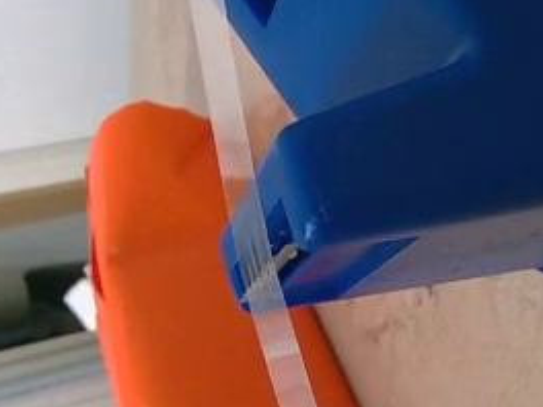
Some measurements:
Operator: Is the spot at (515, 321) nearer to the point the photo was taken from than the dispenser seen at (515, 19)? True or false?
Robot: False.
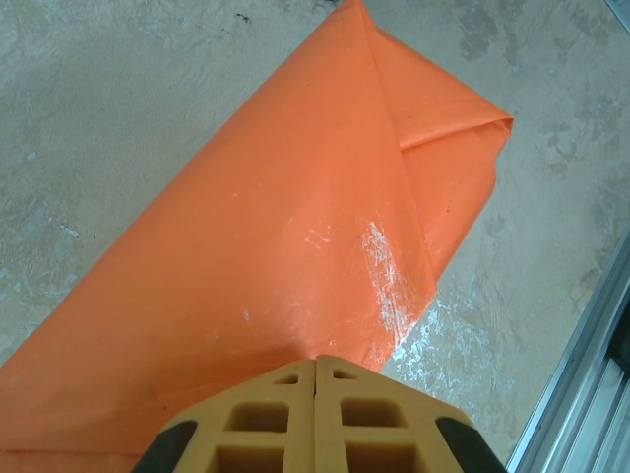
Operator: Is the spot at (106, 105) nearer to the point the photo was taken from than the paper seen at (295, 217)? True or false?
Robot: False.
